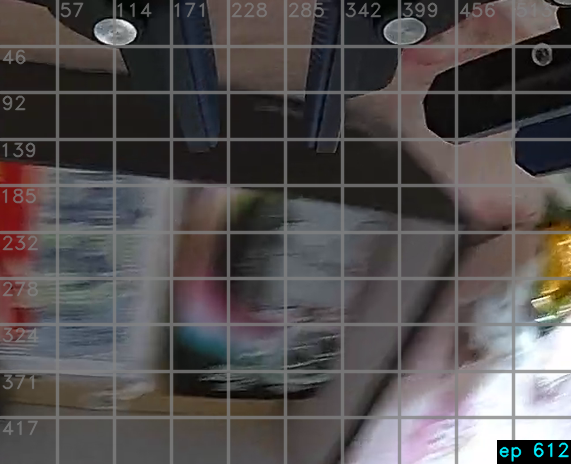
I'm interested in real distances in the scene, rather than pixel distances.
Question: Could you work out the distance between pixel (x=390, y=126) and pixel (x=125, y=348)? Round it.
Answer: 20 centimetres.

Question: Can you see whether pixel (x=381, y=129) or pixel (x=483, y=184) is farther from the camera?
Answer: Pixel (x=483, y=184).

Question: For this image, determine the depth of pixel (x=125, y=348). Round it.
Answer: 32 centimetres.

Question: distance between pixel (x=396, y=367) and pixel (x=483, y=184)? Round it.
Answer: 14 centimetres.

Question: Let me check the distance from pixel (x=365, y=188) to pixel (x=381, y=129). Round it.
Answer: 8 centimetres.

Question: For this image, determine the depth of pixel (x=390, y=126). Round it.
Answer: 31 centimetres.

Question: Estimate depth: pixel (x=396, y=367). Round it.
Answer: 28 centimetres.

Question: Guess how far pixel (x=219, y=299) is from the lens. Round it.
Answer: 30 centimetres.

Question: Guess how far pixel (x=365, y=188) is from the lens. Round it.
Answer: 23 centimetres.

